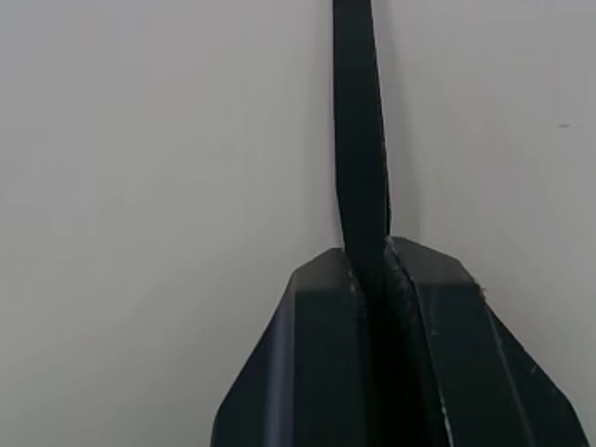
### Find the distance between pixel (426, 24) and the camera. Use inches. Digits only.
5.2

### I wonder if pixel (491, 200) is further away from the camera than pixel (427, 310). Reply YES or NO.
YES

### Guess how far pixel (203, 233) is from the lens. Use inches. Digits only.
4.1

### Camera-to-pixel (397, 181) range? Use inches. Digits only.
4.2

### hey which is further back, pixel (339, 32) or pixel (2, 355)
pixel (339, 32)

